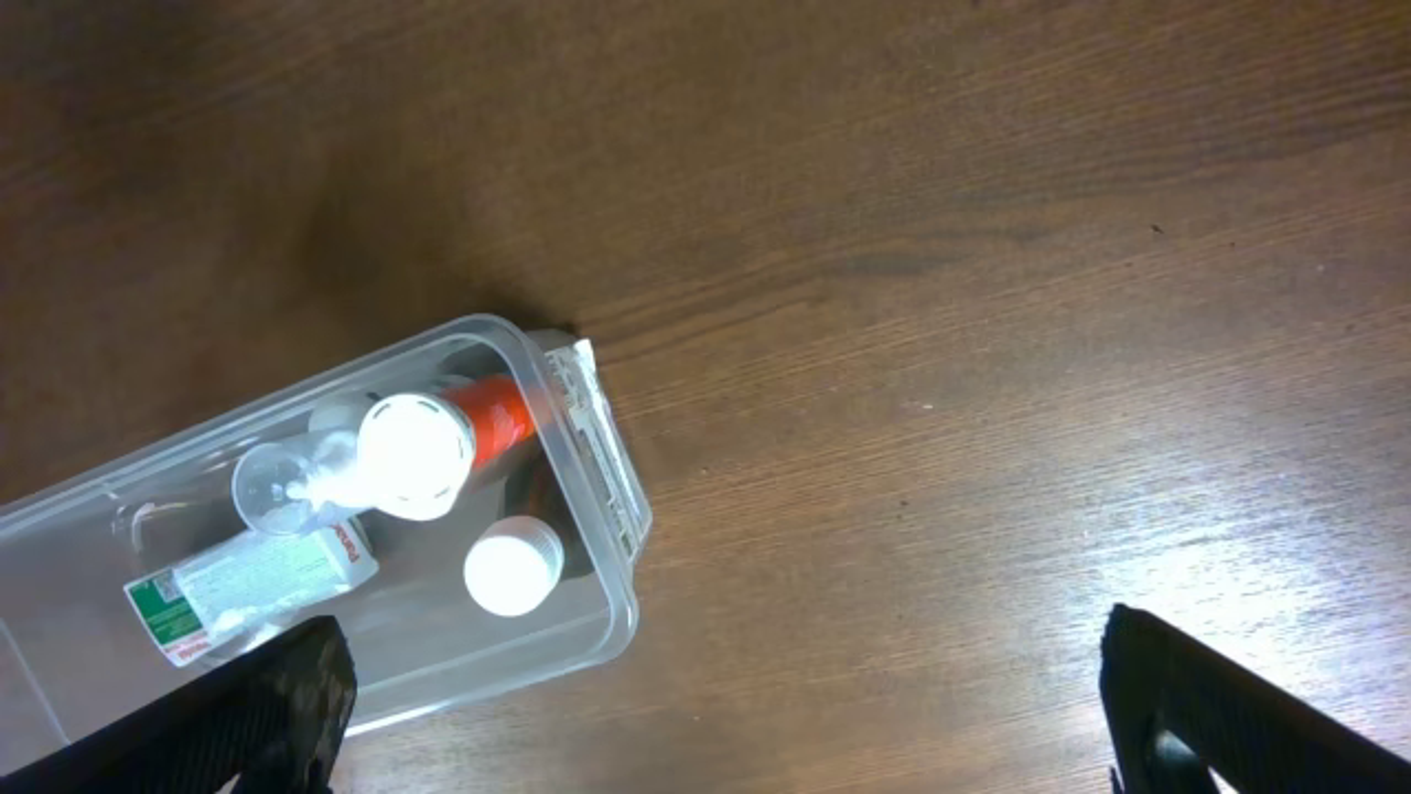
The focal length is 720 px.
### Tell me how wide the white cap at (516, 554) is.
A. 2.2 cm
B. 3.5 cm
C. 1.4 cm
B

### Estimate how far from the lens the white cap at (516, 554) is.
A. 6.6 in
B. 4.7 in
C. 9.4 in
C

